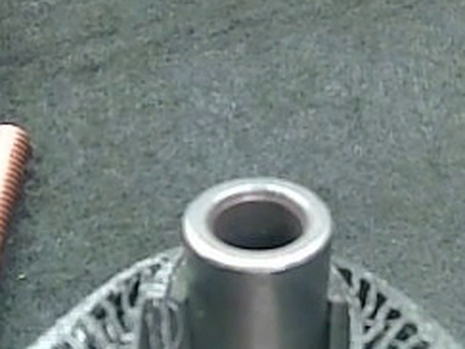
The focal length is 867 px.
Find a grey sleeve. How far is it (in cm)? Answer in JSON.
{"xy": [257, 317], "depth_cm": 11.0}
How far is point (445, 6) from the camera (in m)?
0.213
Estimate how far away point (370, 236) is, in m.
0.190
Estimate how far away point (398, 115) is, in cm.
20.2
